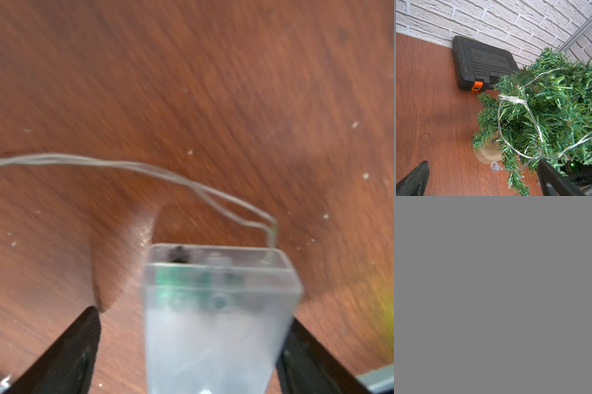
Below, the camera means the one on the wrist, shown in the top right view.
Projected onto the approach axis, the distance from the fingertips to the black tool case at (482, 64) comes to forty-five centimetres.
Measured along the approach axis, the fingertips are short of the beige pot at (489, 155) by sixteen centimetres.
